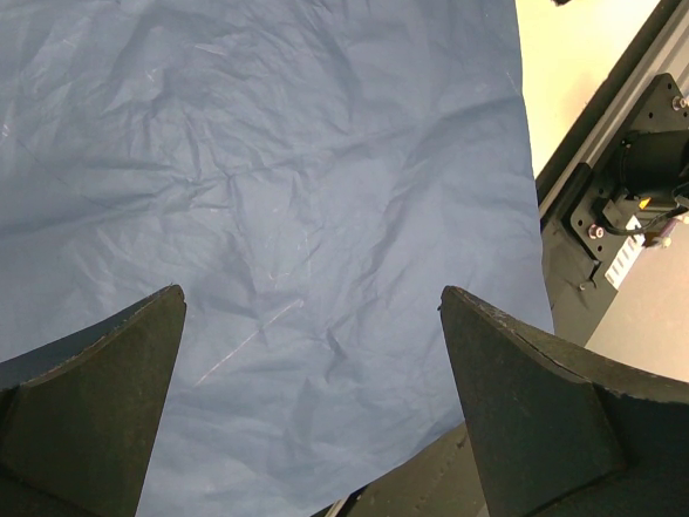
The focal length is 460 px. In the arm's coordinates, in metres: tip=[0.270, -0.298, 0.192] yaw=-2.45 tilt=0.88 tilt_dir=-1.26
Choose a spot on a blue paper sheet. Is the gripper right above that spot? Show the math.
Blue paper sheet: at (281, 136)
Going straight down, the gripper lands at: (207, 249)
Offset right in the picture: about 0.052 m
Offset up in the picture: about 0.077 m
Picture right, in the arm's axes = (cos(yaw), sin(yaw)) = (cos(-2.45), sin(-2.45)) = (-0.770, -0.638)
Picture up, in the arm's axes = (-sin(yaw), cos(yaw)) = (0.638, -0.770)
Move = offset right * picture right + offset up * picture up = 0.052 * (-0.770, -0.638) + 0.077 * (0.638, -0.770) = (0.009, -0.092) m
New position = tip + move = (0.270, -0.298) + (0.009, -0.092) = (0.279, -0.390) m
Distance to move = sqrt(0.009^2 + (-0.092)^2) = 0.092 m
Lined up (within 0.02 m)? 0.092 >= 0.02, so no
